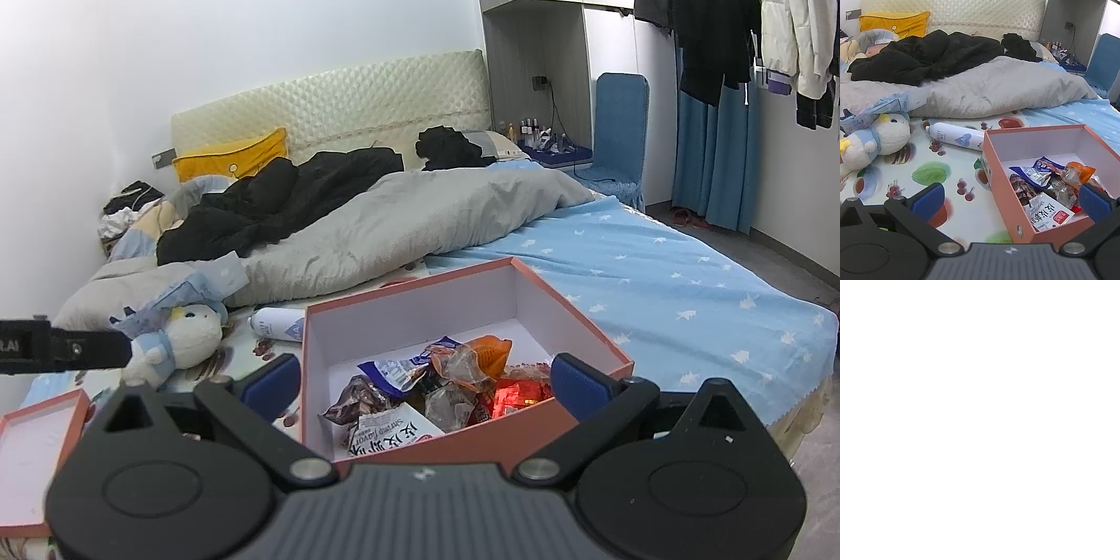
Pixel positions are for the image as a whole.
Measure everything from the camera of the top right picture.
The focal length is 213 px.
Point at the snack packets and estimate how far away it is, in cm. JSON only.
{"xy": [1049, 181], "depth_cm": 52.8}
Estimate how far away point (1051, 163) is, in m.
0.65
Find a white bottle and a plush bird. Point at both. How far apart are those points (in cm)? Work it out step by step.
White bottle: pixel (955, 136), depth ≈ 61.5 cm
Plush bird: pixel (873, 142), depth ≈ 46.5 cm
Gap in the image plane ≈ 19.3 cm
Depth gap = 61.5 − 46.5 = 15.0 cm
Distance = √(gap in the image plane² + depth gap²) = √(19.3² + 15.0²) = 24.4 cm
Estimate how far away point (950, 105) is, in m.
0.72
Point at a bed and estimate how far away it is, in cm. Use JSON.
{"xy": [1111, 116], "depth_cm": 102.6}
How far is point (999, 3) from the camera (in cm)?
175.2
